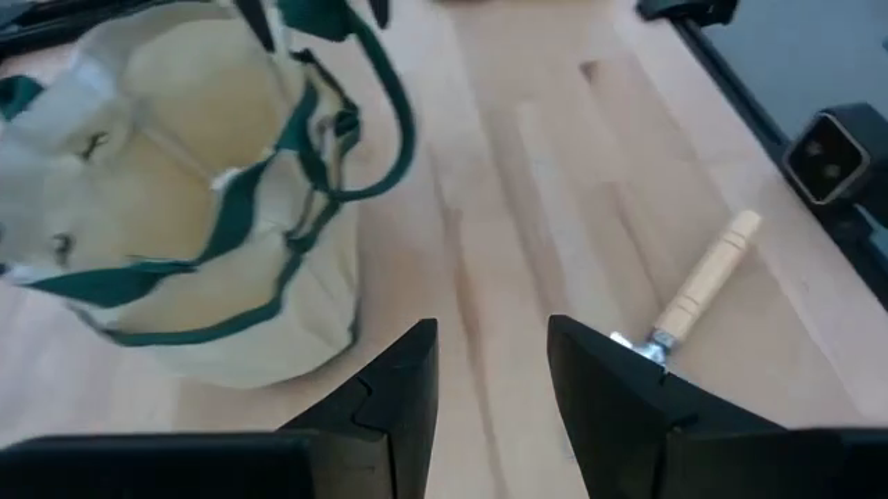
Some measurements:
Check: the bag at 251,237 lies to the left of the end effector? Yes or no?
yes
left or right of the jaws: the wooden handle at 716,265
right
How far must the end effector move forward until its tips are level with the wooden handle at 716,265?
15.3 centimetres
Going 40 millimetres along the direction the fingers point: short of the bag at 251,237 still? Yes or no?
yes
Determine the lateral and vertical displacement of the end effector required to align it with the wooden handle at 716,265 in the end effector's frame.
right: 15.0 centimetres and down: 4.2 centimetres
